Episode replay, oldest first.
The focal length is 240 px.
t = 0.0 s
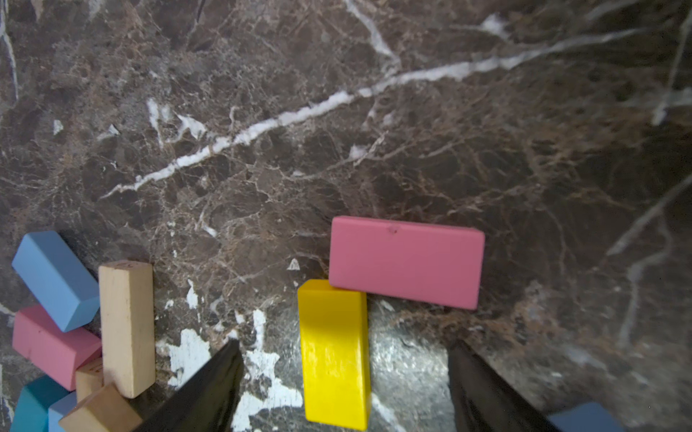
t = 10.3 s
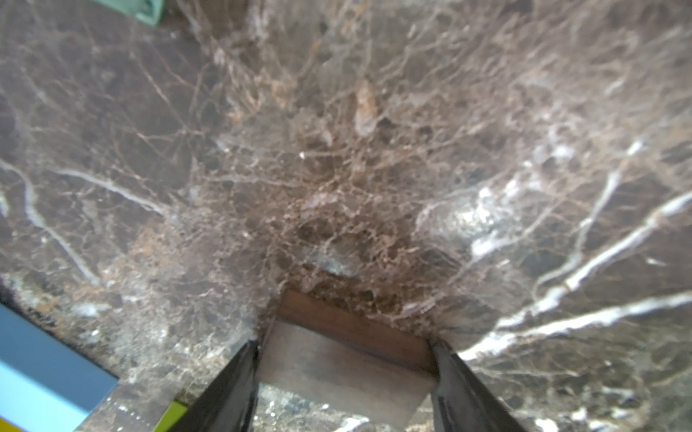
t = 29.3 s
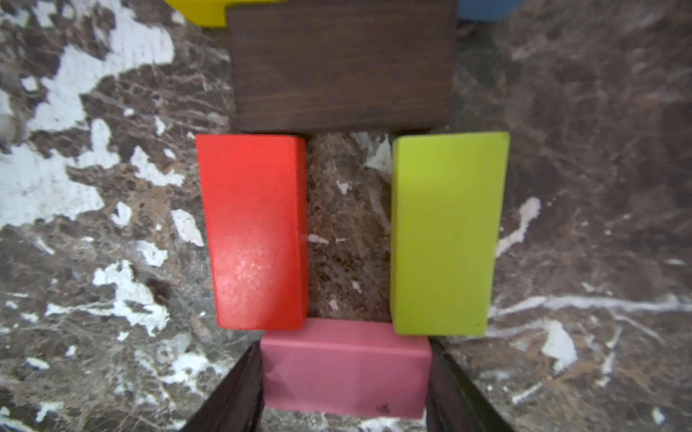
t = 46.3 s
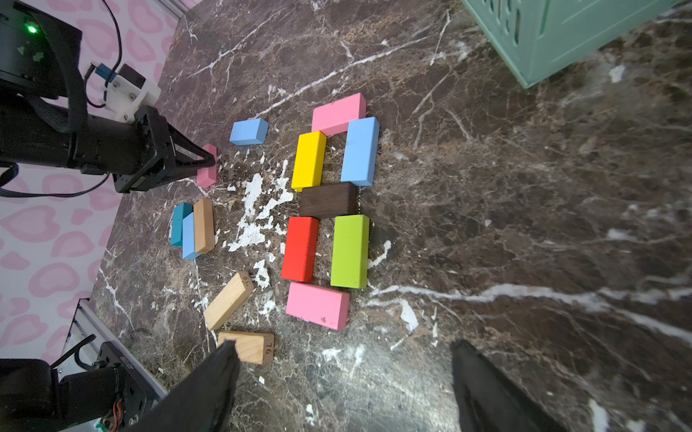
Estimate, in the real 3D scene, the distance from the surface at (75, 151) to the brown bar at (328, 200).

25.5 centimeters.

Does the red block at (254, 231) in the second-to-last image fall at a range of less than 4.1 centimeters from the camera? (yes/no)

No.

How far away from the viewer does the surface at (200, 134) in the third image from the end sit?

7.2 centimeters.

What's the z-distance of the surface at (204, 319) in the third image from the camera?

10.2 centimeters.

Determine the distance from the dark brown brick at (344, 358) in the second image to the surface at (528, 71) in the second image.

9.5 centimeters.

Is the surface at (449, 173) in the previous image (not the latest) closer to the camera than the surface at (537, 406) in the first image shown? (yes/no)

Yes.

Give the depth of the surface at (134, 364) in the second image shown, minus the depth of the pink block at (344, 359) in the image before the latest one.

2.3 centimeters.

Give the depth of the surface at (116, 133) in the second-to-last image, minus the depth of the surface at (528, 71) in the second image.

2.4 centimeters.

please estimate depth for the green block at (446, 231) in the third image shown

7.2 centimeters.

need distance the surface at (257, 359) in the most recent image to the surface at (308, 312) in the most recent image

7.7 centimeters.

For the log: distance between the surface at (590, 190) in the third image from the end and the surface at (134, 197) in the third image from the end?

14.2 centimeters.

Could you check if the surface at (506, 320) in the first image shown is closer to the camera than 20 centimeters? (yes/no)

Yes.

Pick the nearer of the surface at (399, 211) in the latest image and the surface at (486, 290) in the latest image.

The surface at (486, 290) in the latest image.

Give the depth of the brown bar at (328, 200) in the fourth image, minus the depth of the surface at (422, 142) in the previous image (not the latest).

17.5 centimeters.

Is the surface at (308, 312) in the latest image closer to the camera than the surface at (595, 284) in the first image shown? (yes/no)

No.

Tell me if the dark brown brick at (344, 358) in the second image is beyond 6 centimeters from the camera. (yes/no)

Yes.

